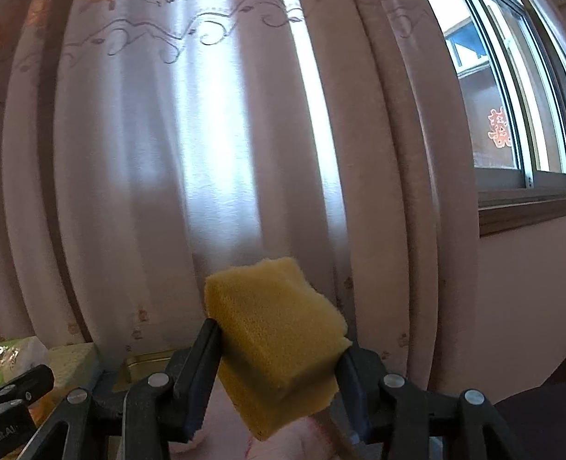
| point (126, 193) range from camera (cm) | 32.3 |
| point (458, 362) distance to camera (cm) | 35.2 |
| range the yellow sponge at (275, 341) to point (285, 40) (cm) | 38.8 |
| measured distance the tray at (141, 361) to the tissue box at (74, 361) (cm) | 10.1 |
| true distance the curtain at (178, 165) to point (230, 20) (cm) | 23.5 |
| closer one (point (285, 40), the yellow sponge at (275, 341)) | yellow sponge at (275, 341) |
